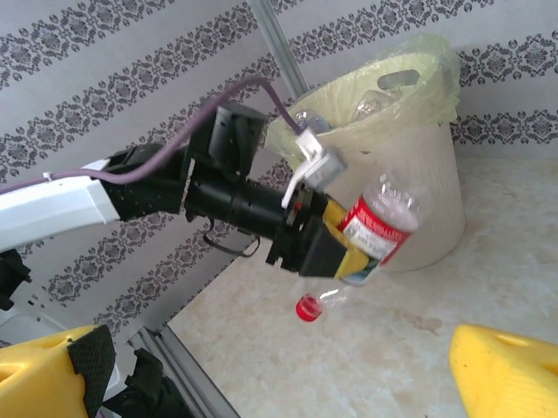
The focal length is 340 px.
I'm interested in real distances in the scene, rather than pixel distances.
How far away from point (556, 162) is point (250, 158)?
61.5cm

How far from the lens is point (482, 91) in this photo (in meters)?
0.65

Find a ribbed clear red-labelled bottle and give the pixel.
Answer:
(384, 222)

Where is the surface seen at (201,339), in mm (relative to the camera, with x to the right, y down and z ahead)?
(-161, 263, 710)

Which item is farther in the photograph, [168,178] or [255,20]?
[255,20]

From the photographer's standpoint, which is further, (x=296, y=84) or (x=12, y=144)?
(x=296, y=84)

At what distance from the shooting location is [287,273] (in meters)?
0.75

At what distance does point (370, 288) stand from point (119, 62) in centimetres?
69.0

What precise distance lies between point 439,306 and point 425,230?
117 millimetres

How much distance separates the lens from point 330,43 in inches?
32.73

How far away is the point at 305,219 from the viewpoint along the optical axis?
360mm

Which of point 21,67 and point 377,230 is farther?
point 21,67

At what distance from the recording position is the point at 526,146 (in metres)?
0.66

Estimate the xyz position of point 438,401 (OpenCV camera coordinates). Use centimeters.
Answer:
(19.6, 23.2, 41.7)

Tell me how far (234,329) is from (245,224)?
393 millimetres

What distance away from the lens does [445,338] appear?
47.5 centimetres

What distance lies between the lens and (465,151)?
2.504 feet

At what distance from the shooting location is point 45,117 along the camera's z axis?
26.29 inches
